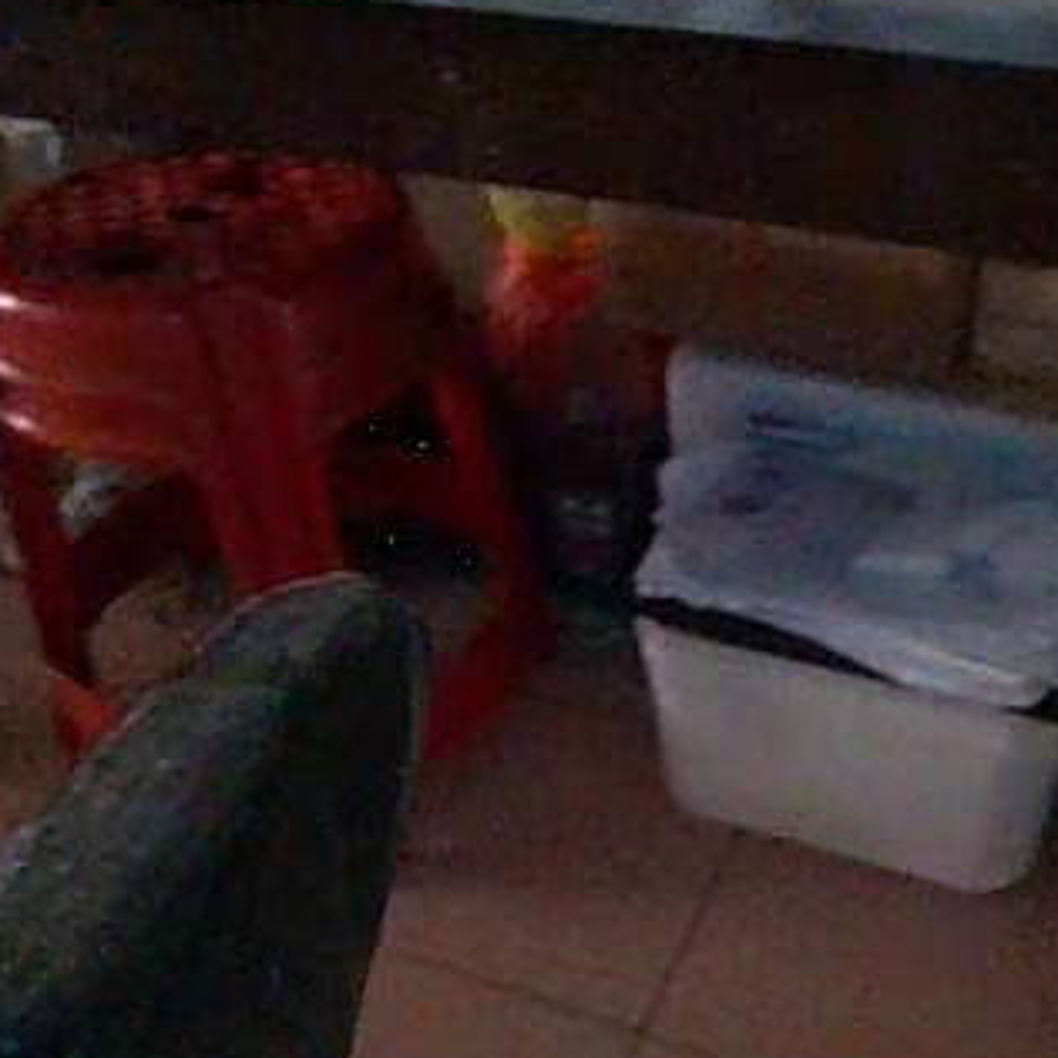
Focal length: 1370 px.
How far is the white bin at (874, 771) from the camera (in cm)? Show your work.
Physical span ≈ 28.7 cm
Edge pixels: (659, 716), (1047, 816)
Span in pixels = √((1047 - 659)² + (816 - 716)²) = 401 px
Depth = focal length × physical span / span in pixels = 1370 × 28.7 / 401 = 98.1 cm
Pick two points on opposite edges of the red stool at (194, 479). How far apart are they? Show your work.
Physical span ≈ 34.1 cm
Edge pixels: (16, 523), (486, 409)
Span in pixels = √((486 - 16)² + (523 - 409)²) = 484 px
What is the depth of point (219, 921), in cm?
6.6
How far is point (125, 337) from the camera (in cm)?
83.0
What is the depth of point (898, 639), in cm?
87.1
